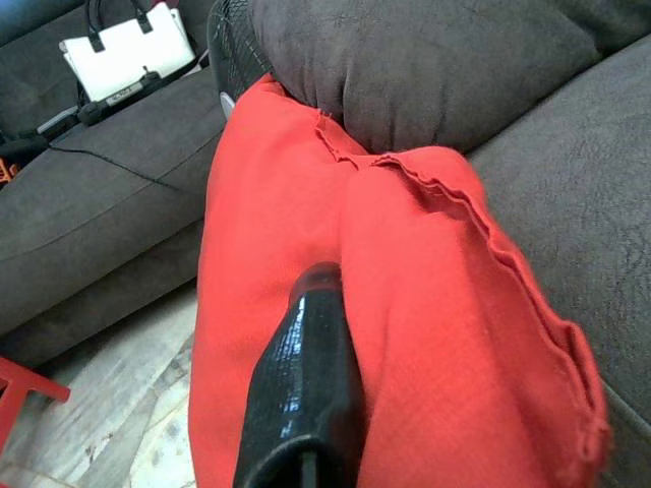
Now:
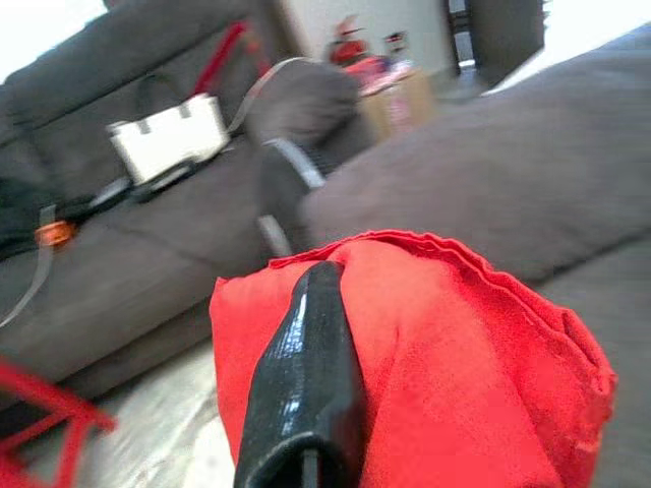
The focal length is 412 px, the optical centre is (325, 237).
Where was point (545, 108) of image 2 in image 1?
out of view
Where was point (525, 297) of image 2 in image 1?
on the gripper
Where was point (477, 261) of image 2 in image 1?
on the gripper
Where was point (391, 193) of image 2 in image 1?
out of view
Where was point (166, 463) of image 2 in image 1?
[118, 434]
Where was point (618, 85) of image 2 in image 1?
out of view
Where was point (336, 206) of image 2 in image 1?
out of view
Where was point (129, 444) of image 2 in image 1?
[80, 416]
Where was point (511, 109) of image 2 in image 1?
out of view
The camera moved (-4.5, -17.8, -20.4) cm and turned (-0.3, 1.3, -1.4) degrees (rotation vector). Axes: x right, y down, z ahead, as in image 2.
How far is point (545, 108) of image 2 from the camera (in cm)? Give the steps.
Same point in image 1: out of view, so can't triangulate
Estimated depth ≈ 48.4 cm
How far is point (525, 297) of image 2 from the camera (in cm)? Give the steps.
Same point in image 1: it moves with the camera, so can't triangulate
Estimated depth ≈ 7.8 cm
